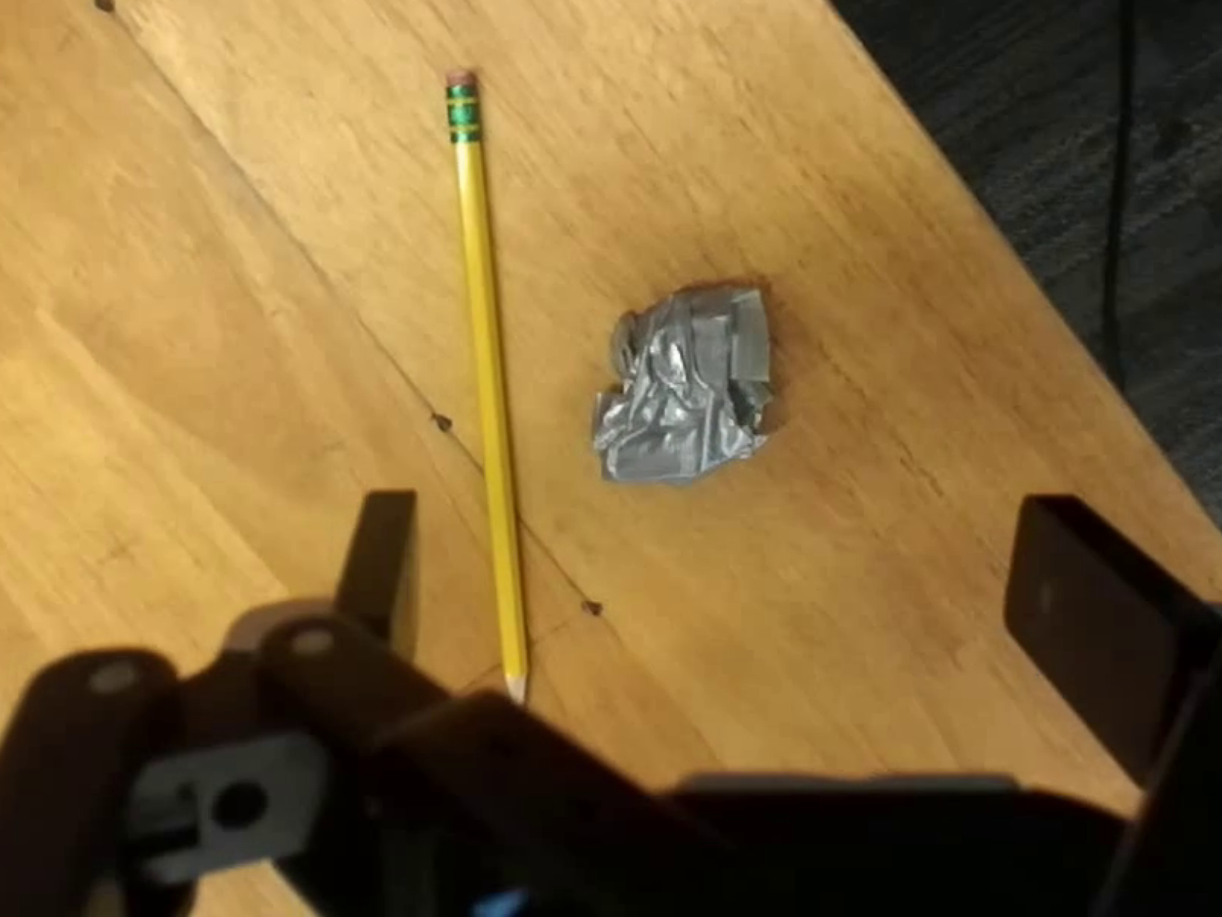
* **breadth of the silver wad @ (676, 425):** 3.7 centimetres
